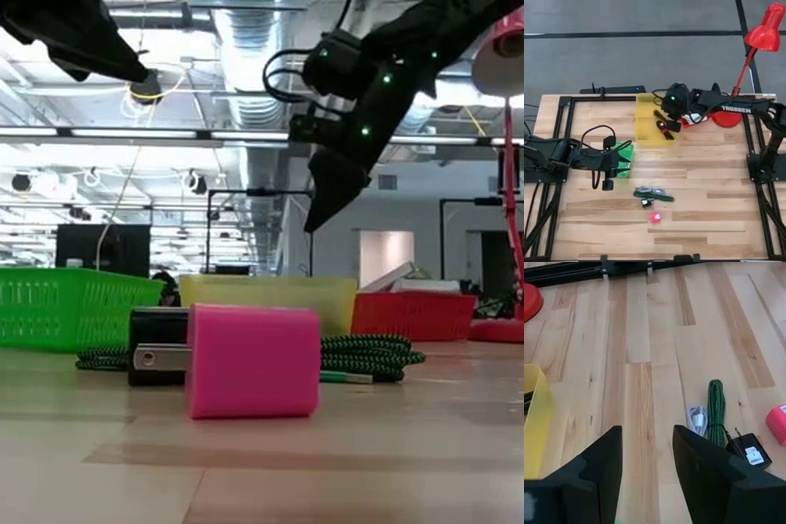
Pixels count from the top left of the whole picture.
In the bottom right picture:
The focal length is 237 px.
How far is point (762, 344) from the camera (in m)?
0.39
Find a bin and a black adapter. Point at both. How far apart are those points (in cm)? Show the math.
Bin: pixel (535, 436), depth ≈ 31.6 cm
Black adapter: pixel (749, 452), depth ≈ 26.3 cm
Offset in the image plane ≈ 26.1 cm
Depth offset = 31.6 − 26.3 = 5.3 cm
Total distance = √(offset in the image plane² + depth offset²) = √(26.1² + 5.3²) = 26.6 cm
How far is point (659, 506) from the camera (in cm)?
27.4
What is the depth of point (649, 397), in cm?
36.4
